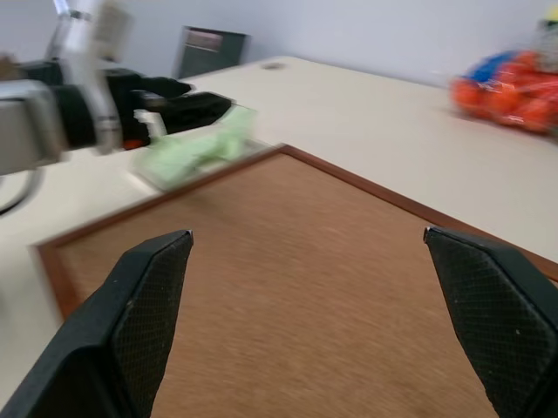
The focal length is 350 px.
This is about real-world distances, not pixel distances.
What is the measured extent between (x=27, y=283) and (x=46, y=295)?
1.01 inches

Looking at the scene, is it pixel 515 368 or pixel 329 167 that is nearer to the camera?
pixel 515 368

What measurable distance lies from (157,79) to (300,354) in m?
0.244

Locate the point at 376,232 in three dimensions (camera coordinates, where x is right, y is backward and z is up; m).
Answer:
(0.088, -0.296, -0.020)

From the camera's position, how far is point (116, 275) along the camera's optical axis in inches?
2.75

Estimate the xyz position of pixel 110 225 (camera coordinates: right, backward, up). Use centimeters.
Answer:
(-15.4, -32.3, -1.6)

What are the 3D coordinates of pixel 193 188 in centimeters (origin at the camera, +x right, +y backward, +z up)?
(-8.7, -36.9, 2.2)

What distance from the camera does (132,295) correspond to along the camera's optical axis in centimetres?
6.4

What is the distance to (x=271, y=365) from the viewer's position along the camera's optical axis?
0.199 metres

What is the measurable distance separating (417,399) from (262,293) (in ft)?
0.371

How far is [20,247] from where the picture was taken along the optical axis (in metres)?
0.302

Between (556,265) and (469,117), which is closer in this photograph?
(556,265)

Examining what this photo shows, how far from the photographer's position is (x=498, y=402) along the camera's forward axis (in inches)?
2.69

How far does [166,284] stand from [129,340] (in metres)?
0.019

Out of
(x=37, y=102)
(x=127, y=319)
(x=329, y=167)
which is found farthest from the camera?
(x=329, y=167)

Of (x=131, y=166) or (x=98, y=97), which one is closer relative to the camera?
(x=98, y=97)

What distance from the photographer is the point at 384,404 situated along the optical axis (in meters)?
0.177

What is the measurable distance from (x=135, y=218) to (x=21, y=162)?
4.33 inches

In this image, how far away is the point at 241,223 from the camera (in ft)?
1.029

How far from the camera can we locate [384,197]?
0.339 metres

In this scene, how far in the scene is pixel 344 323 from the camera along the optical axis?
22.1cm

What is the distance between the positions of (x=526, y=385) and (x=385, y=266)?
20.3 cm

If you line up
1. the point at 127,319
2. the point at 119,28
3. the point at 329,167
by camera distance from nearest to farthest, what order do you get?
1. the point at 127,319
2. the point at 119,28
3. the point at 329,167
